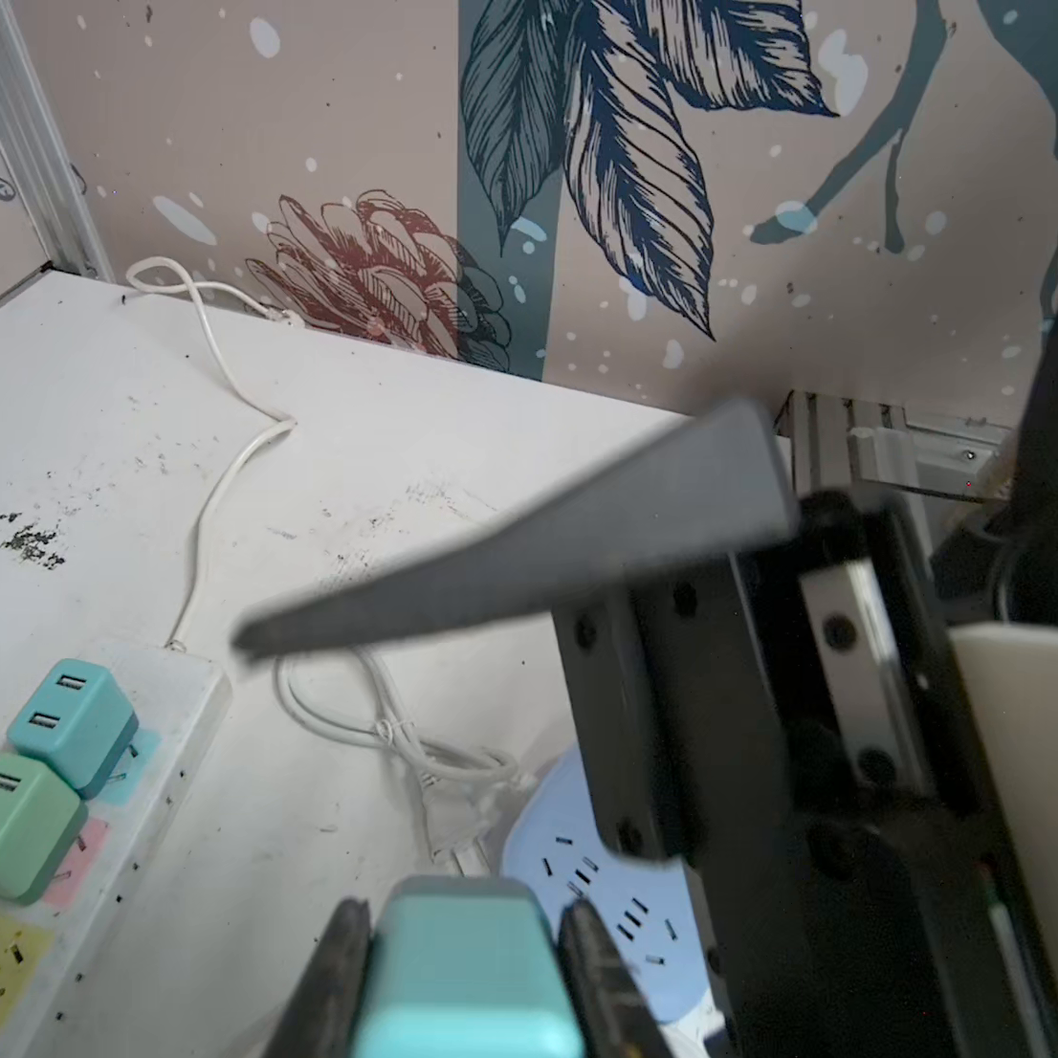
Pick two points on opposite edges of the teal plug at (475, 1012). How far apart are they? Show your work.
Real size ≈ 2.3 cm
Opposite edges: (359, 1012), (574, 1012)
Size in the image = 574 - 359 = 215 px
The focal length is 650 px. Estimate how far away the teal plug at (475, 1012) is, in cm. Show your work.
Depth = focal length × real size / size in the image = 650 × 2.3 / 215 = 7.0 cm
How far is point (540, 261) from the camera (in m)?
0.539
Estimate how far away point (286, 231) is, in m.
0.595
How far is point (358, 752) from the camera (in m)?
0.347
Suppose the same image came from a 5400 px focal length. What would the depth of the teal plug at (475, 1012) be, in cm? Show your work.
Depth = focal length × real size / size in the image = 5400 × 2.3 / 215 = 57.8 cm
